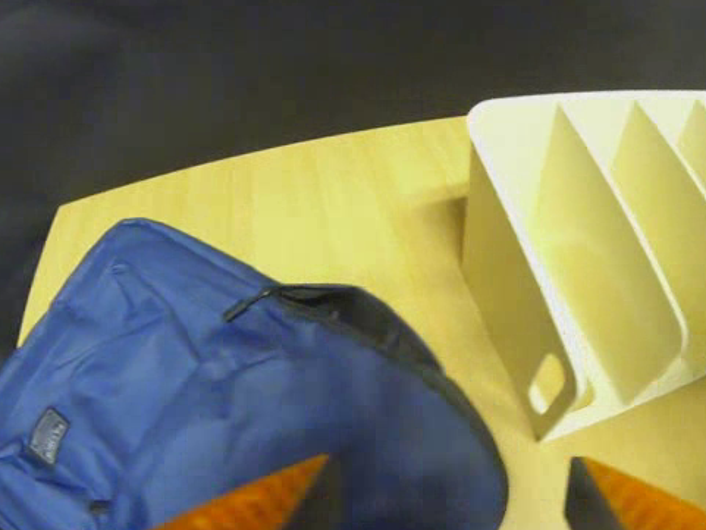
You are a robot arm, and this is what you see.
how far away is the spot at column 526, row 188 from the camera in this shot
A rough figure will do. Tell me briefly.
That's 0.41 metres.

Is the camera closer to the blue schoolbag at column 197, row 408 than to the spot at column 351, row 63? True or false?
true

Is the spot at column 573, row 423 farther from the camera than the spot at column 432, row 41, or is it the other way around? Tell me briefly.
It would be the spot at column 432, row 41.

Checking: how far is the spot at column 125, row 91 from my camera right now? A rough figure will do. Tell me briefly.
0.49 metres, roughly.

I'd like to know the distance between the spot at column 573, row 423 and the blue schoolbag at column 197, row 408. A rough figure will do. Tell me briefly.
About 0.30 metres, straight-line.

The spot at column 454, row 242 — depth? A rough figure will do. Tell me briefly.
Somewhere near 0.49 metres.

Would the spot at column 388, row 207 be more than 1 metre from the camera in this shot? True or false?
false

